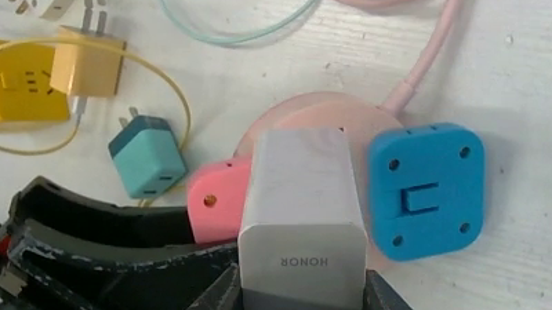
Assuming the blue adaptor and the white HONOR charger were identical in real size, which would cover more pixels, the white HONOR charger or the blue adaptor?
the white HONOR charger
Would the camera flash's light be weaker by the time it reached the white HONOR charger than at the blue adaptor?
no
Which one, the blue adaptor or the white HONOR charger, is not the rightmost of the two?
the white HONOR charger
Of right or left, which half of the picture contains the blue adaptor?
right
